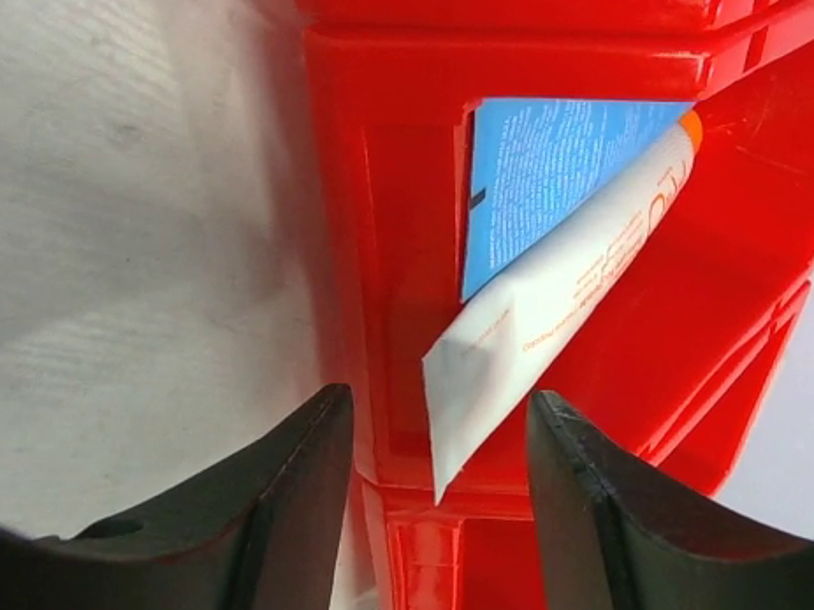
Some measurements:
<question>Current distance from fingertips to the white tube? Roughly is fine.</question>
<answer>My estimate: 30 millimeters.</answer>
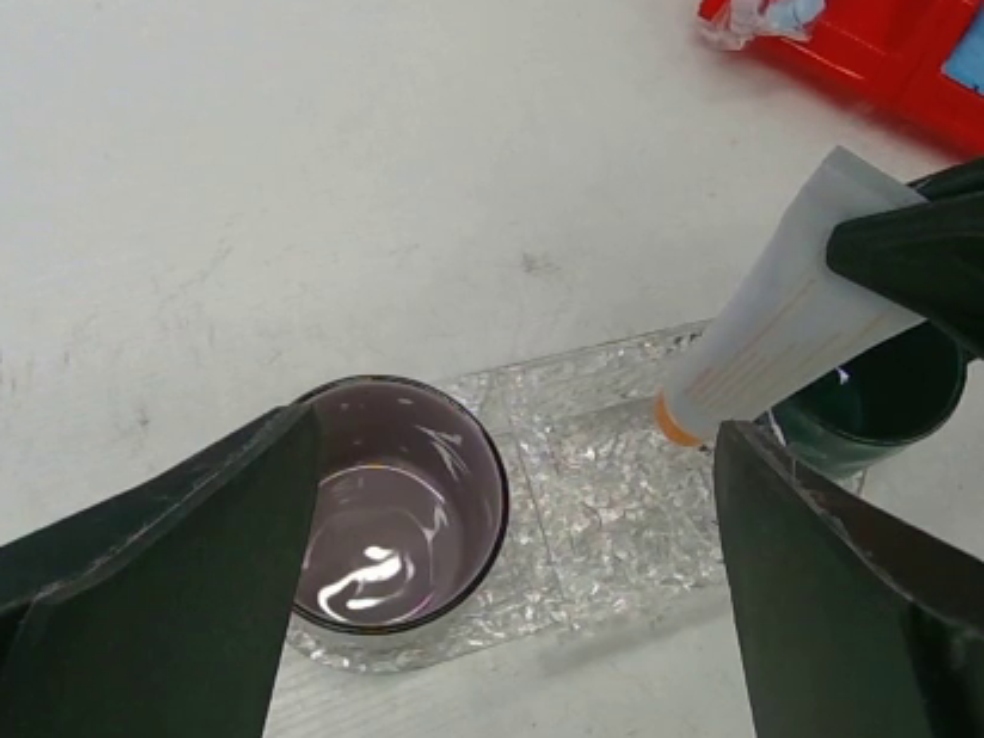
<question>Current distance from fingertips to the white tube @ 796,318? Roughly is fine.</question>
<answer>My estimate: 128 millimeters.</answer>
